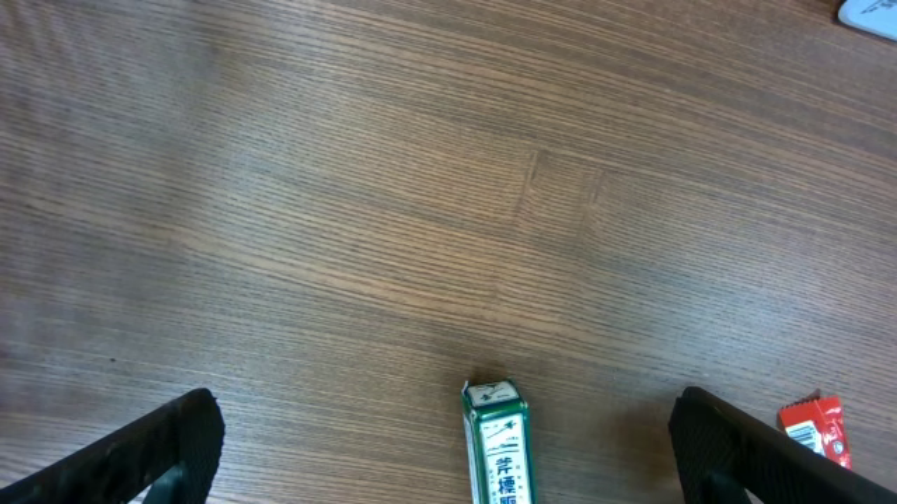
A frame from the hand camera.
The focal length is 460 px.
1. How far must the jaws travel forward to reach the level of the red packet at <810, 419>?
13.0 centimeters
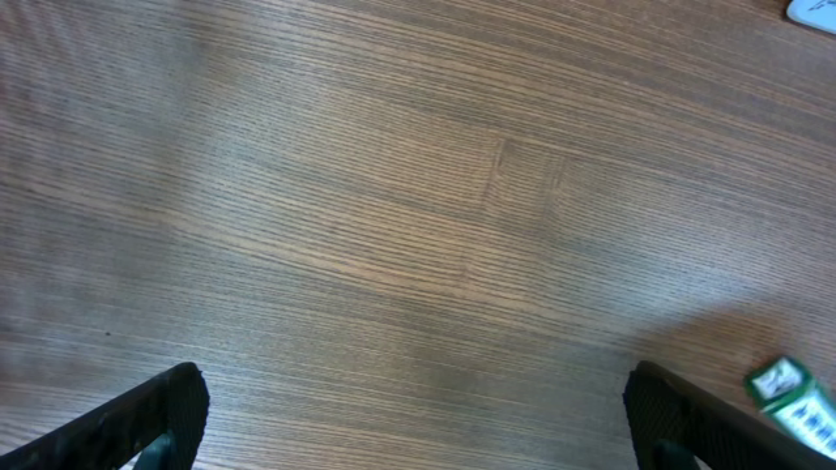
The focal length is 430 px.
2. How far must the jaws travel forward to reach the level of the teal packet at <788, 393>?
12.3 centimeters
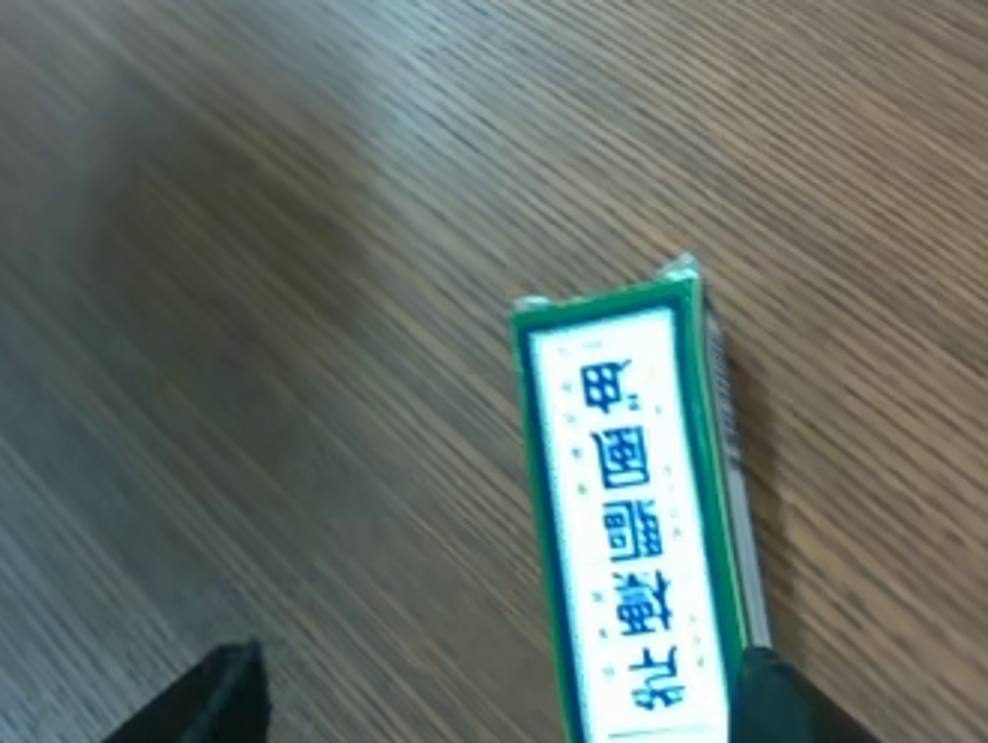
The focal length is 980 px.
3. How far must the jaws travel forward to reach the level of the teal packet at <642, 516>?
5.1 centimeters
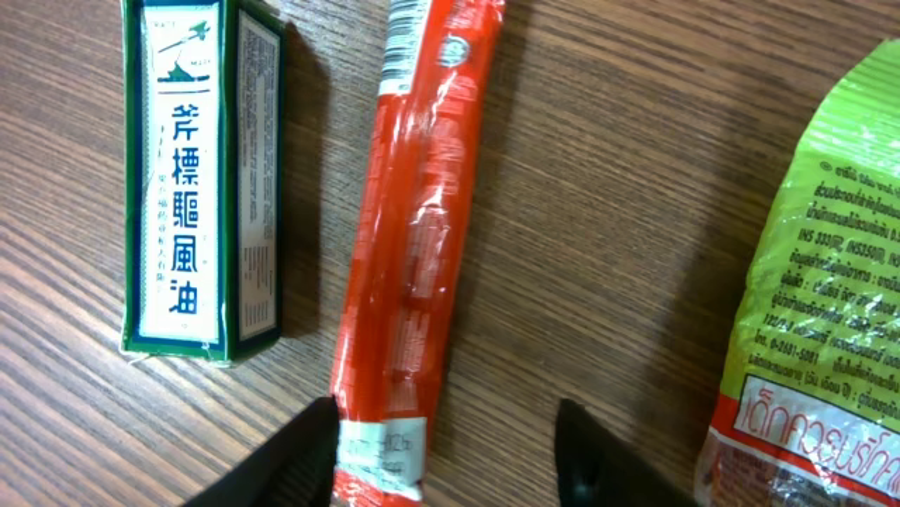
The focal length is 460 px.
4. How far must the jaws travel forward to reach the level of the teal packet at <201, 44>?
4.8 centimeters
